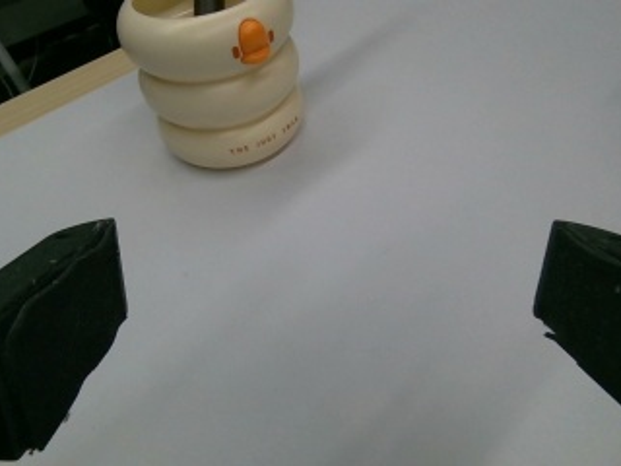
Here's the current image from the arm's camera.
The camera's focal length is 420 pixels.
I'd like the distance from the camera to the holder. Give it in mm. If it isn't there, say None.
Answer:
235mm from the camera.
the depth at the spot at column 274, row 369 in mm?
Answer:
Looks like 194mm.
